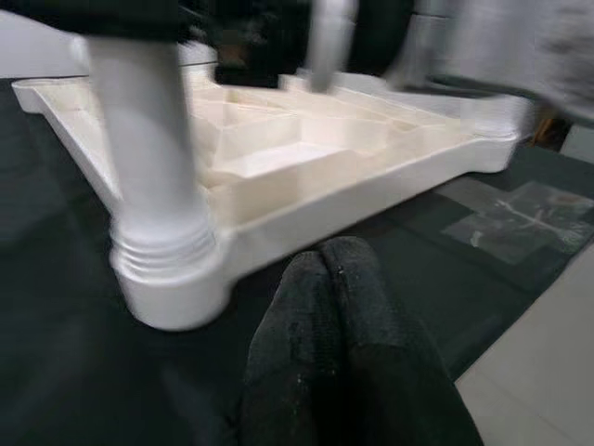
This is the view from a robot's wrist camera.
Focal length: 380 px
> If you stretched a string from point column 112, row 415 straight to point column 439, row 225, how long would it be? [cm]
24.7 cm
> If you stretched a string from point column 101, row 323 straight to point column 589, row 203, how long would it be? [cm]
41.9 cm
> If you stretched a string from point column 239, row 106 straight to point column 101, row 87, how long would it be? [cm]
29.2 cm
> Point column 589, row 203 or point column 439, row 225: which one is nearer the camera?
Point column 439, row 225
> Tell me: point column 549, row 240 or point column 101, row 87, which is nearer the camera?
Point column 101, row 87
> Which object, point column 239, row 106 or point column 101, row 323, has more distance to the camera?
Point column 239, row 106
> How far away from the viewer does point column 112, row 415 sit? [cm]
16.3 cm
